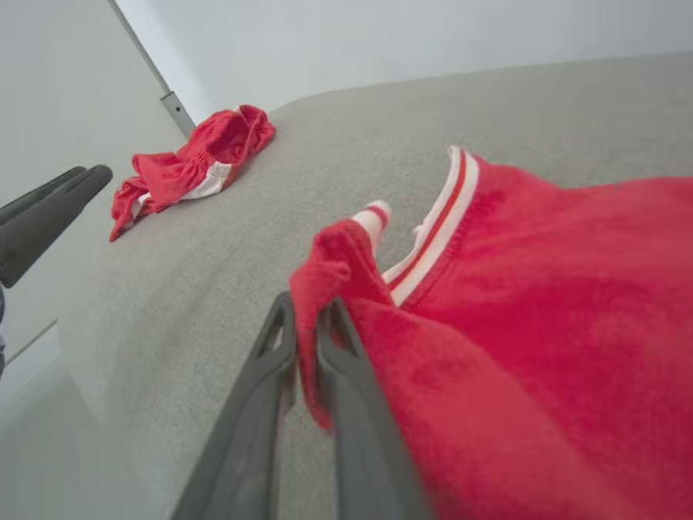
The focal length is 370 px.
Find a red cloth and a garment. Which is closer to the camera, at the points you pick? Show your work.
Red cloth: pixel (233, 134), depth: about 43.8 cm
Garment: pixel (584, 323), depth: about 13.4 cm
Compare the depths: 13.4 < 43.8
Closer: garment
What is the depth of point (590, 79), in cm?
26.7
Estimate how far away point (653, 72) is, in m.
0.243
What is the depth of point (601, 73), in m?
0.268
